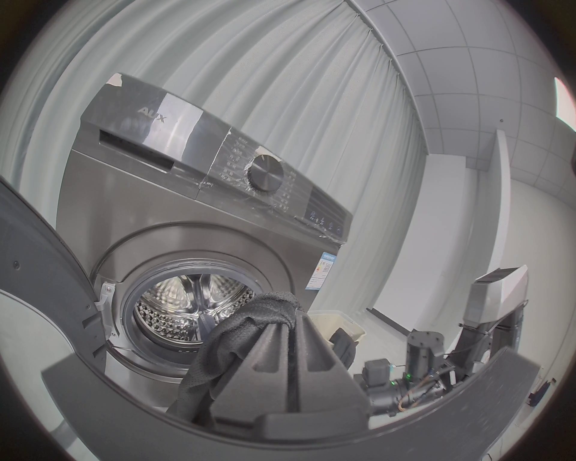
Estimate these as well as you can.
**Question:** depth of the spot at (356, 302)
Answer in centimeters.
**Answer:** around 172.8 centimetres

**Question:** Figure out the depth difference between the spot at (185, 258) and the closer spot at (145, 214)
Answer in centimeters.
**Answer:** around 5.7 centimetres

**Question:** Quick sanity check: the spot at (314, 216) more than 10 centimetres out from the camera?
**Answer:** yes

**Question:** Estimate, in the real 3D scene, the distance from the spot at (356, 302) to the spot at (231, 206). Answer in centimeters.
**Answer:** around 200.0 centimetres

**Question:** Estimate the distance from the camera to the spot at (175, 264). Answer in centimeters.
**Answer:** around 21.4 centimetres

**Question:** From where this photo was taken, how far away is the spot at (223, 290), in centimeters?
**Answer:** around 59.8 centimetres

